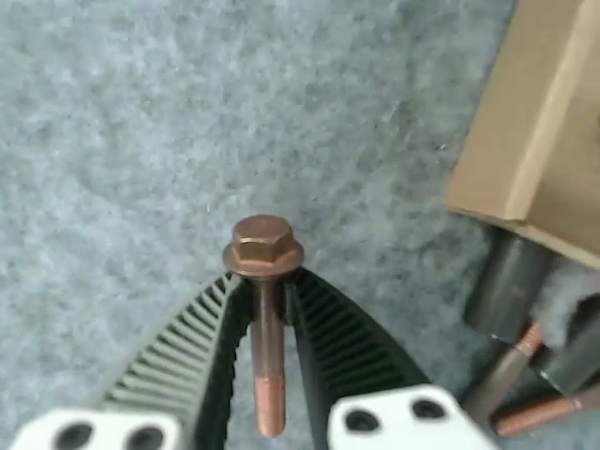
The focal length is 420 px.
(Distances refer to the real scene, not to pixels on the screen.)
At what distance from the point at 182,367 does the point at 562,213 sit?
0.440 feet

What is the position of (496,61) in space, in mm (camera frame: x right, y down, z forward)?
(66, -56, 143)

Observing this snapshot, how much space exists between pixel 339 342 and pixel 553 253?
0.294 ft

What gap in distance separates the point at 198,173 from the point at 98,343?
7.6 centimetres

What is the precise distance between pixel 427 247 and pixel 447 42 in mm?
72

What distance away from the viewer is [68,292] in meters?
0.163

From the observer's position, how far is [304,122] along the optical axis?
153mm

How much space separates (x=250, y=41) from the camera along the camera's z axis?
0.499 ft

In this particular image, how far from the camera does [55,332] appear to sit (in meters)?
0.164

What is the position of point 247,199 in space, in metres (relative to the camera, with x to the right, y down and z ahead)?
(-0.020, -0.011, 0.156)

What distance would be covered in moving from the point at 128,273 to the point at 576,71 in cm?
15.5

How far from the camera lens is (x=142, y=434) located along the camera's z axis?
7.1 cm

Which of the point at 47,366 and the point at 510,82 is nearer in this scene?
the point at 510,82

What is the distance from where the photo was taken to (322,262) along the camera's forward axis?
6.13 inches

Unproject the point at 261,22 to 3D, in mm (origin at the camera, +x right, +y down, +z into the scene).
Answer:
(-14, -74, 151)

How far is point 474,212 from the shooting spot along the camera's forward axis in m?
0.127

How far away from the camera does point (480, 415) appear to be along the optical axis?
5.92 inches

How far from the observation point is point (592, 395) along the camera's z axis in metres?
0.147

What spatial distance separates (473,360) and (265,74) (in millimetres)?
128

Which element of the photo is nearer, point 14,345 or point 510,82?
point 510,82
